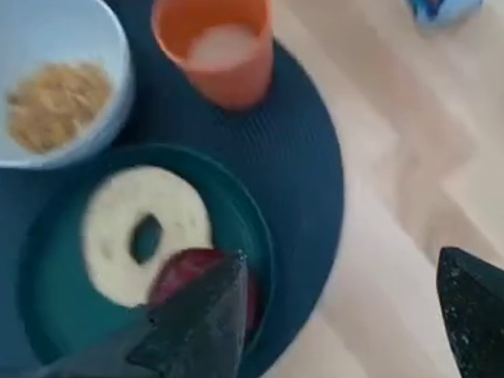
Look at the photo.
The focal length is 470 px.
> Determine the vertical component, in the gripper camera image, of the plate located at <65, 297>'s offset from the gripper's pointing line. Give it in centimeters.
15.3 cm down in the wrist view.
